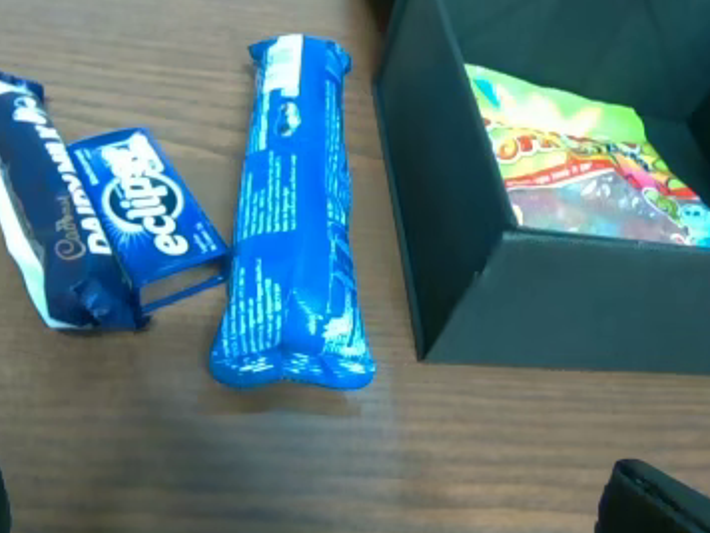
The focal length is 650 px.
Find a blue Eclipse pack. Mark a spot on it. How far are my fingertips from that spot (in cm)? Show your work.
Where the fingertips would meet: pixel (291, 493), depth ≈ 9.5 cm
Blue Eclipse pack: pixel (162, 234), depth ≈ 24.5 cm
Ahead = object depth − fingertip depth = 24.5 − 9.5 = 15.0 cm
Right of the fingertips ≈ -5.0 cm
Down from the fingertips ≈ -4.5 cm
Total distance = √(ahead² + right² + down²) = √(15.0² + (-5.0)² + (-4.5)²) = 16.4 cm
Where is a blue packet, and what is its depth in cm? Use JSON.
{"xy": [290, 332], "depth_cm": 22.1}
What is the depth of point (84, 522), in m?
0.200
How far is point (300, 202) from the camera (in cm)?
24.3
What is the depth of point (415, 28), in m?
0.302
